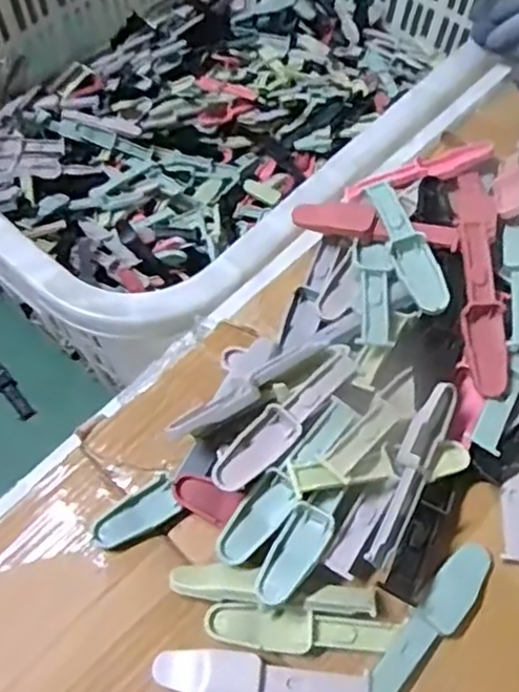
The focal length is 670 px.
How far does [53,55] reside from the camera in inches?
36.80

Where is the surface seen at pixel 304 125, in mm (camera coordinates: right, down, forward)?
(63, -314, 973)

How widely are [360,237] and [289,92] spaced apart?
0.639 meters

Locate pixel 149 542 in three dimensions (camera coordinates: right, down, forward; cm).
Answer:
(-5.9, 10.6, 35.8)

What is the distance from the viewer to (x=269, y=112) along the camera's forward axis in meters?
0.989

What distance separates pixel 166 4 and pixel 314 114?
0.283 metres

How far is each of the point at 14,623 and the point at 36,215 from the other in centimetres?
55.9

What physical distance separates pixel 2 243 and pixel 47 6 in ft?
1.852

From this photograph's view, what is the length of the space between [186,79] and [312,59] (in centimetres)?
21.0

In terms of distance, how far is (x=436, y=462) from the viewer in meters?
0.365

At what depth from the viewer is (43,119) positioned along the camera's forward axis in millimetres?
899

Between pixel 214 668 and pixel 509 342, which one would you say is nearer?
pixel 214 668

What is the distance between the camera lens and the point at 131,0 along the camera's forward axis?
3.235ft

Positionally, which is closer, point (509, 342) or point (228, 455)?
point (228, 455)

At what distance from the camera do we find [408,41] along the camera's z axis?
1.067 meters

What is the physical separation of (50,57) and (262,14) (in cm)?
33.9

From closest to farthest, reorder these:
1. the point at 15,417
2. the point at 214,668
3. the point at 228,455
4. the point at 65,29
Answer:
the point at 214,668, the point at 228,455, the point at 15,417, the point at 65,29

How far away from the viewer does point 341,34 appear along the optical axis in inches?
42.28

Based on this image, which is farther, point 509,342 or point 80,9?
point 80,9

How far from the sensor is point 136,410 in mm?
397

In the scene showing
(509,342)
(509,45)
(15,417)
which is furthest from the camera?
(15,417)

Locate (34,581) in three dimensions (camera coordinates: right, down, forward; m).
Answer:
(-0.122, 0.127, 0.354)

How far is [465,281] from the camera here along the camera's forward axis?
39.7cm
